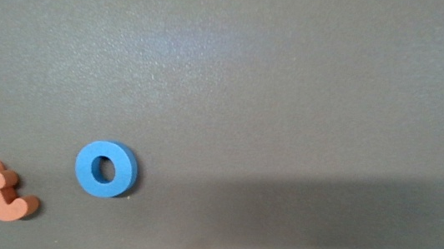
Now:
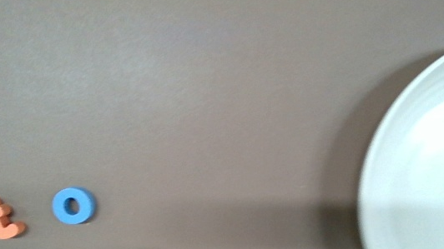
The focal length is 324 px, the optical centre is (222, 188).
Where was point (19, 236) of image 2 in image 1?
[30, 216]
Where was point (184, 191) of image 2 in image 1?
[276, 143]
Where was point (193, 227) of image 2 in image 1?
[288, 201]
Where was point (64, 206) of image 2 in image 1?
[93, 169]
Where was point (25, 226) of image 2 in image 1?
[38, 202]
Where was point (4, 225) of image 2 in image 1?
[8, 200]
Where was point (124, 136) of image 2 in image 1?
[182, 59]
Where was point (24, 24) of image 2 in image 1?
out of view
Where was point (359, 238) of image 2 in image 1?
out of view
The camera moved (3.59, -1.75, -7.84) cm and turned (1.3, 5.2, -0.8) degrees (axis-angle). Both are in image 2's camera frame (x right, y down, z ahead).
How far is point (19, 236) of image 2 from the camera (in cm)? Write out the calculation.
In image 1: (30, 216)
Lens distortion: small
With the camera's turn undone = (30, 216) rotated by (-1.3, -5.2, 0.8) degrees = (-13, 222)
Parallax in x = -13 − 19 = -32 px
Pixels from centre = -13 − 222 = -235 px
Depth = (focal length × move right − pixels from centre × move ahead) / parallax = (324 × 3.59 − (-235) × (-7.84)) / (-32) = (1163.16 − 1842.4) / (-32) = -679.24 / (-32) = 21.2 cm
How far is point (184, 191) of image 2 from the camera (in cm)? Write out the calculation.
In image 1: (276, 143)
Lens distortion: small
With the camera's turn undone = (276, 143) rotated by (-1.3, -5.2, 0.8) degrees = (247, 151)
Parallax in x = 247 − 184 = 63 px
Pixels from centre = 247 − 222 = 25 px
Depth = (focal length × move right − pixels from centre × move ahead) / parallax = (324 × 3.59 − 25 × (-7.84)) / 63 = (1163.16 − (-196)) / 63 = 1359.16 / 63 = 21.6 cm
